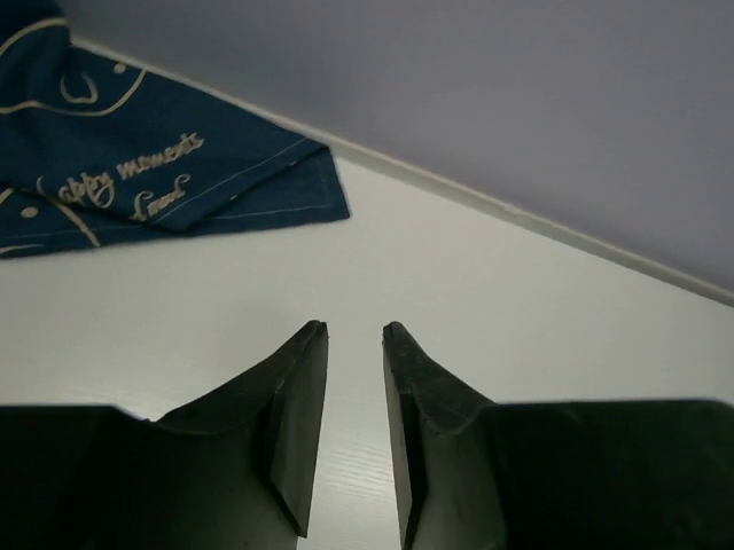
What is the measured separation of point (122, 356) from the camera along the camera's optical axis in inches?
14.48

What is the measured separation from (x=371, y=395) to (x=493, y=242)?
10.51 inches

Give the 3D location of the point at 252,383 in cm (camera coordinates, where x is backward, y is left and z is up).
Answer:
(-9.3, 2.4, -2.1)

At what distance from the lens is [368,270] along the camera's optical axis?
1.602ft

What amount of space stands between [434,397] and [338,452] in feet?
1.133

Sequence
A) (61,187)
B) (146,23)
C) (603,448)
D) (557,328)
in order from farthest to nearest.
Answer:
1. (557,328)
2. (146,23)
3. (61,187)
4. (603,448)

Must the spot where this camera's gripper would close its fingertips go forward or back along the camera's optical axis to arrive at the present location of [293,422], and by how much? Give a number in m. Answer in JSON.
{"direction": "back", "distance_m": 0.051}

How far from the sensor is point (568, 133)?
489 mm

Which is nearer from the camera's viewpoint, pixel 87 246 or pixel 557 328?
pixel 87 246

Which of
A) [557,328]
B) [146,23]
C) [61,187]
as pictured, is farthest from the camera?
[557,328]

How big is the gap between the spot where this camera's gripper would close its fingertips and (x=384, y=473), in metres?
0.305

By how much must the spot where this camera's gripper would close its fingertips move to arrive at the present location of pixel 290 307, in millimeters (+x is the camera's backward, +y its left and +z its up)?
(-290, 72, -9)

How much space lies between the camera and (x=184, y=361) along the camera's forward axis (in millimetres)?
384

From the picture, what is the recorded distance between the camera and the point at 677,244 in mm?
626

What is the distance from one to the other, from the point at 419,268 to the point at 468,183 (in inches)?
5.92

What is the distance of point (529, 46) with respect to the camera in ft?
1.343

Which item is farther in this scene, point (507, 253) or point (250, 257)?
point (507, 253)

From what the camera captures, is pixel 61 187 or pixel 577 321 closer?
pixel 61 187

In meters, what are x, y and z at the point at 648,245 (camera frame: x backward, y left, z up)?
(-0.639, -0.400, 0.052)

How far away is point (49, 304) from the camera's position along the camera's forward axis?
1.192 ft

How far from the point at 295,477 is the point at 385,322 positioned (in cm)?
37.2

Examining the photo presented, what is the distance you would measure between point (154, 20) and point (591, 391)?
2.066ft

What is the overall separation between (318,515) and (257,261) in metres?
0.237

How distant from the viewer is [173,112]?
462 millimetres

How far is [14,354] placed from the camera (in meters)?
0.341

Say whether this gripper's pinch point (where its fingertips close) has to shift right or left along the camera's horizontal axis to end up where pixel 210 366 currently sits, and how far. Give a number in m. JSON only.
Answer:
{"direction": "left", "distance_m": 0.134}

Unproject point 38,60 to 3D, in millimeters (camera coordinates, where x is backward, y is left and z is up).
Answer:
(-410, 306, 205)
